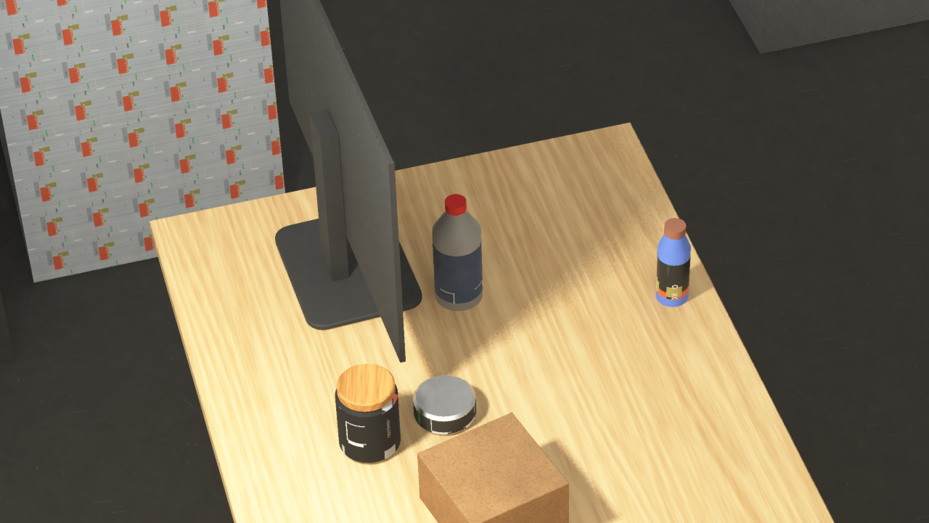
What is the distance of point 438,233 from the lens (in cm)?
357.0

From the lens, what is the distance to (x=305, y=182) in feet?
15.696

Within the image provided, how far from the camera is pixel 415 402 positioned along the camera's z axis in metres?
3.474

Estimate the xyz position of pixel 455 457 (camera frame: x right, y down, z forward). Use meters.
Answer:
(-0.012, 0.252, 3.326)

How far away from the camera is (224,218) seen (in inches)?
149.56

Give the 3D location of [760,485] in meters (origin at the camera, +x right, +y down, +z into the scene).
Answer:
(0.389, 0.295, 3.397)

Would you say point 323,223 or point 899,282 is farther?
point 899,282

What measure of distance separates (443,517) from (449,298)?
408mm

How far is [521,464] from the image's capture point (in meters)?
3.314

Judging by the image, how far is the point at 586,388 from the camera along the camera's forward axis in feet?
11.584

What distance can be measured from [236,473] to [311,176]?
1430 millimetres

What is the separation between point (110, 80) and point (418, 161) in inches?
27.77

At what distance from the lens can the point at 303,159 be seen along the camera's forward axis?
4.832 meters

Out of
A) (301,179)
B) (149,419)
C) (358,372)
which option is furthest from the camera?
(301,179)

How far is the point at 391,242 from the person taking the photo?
3.310 metres

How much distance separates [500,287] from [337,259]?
0.236 meters

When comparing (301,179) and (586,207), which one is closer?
(586,207)
